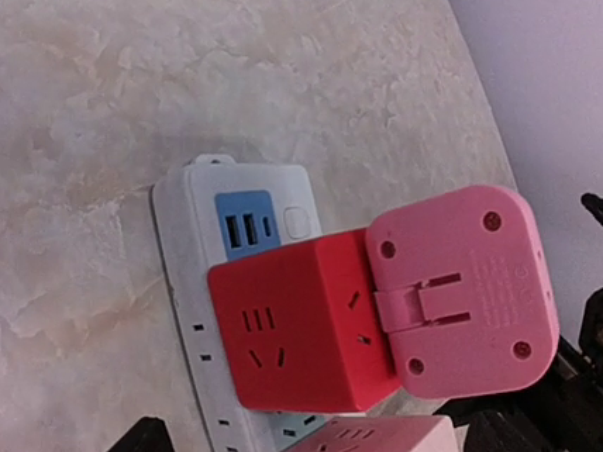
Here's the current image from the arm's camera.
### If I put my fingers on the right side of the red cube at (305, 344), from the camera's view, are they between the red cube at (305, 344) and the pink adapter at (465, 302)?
Yes.

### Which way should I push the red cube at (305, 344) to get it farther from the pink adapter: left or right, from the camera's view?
Left.

